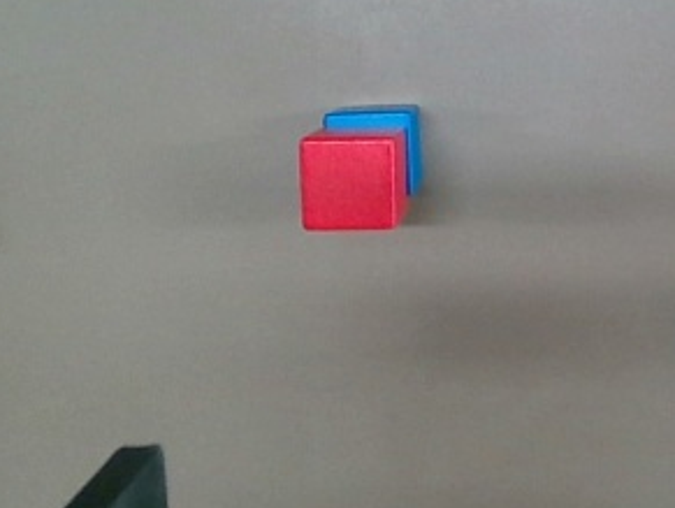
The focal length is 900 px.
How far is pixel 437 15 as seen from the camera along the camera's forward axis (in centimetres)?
53.1

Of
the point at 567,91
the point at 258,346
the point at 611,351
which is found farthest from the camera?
the point at 258,346

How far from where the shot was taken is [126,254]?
1.988ft

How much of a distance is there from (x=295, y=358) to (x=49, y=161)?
0.198 m

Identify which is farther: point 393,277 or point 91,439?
point 91,439

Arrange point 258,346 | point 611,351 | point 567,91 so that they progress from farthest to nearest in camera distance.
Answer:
point 258,346 > point 611,351 > point 567,91

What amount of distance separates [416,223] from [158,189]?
6.44 inches

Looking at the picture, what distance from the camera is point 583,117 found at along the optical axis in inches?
20.84

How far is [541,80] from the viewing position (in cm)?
52.9

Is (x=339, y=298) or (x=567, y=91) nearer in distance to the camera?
(x=567, y=91)

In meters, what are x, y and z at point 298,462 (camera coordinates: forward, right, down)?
(0.620, -0.023, 0.135)

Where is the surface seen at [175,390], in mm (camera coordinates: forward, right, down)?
(623, -102, 86)

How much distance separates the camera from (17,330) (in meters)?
0.633

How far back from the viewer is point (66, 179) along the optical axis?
23.66 inches

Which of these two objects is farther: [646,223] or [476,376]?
[476,376]

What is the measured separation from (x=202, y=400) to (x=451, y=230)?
0.198m

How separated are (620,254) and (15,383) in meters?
0.402

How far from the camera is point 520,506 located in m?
0.600

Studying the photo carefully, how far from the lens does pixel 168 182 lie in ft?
1.932

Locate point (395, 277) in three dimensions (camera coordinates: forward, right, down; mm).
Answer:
(577, 38, 14)

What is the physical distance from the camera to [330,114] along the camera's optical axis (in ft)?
1.701

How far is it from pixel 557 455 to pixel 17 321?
36.0 centimetres

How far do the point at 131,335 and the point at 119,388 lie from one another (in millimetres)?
38
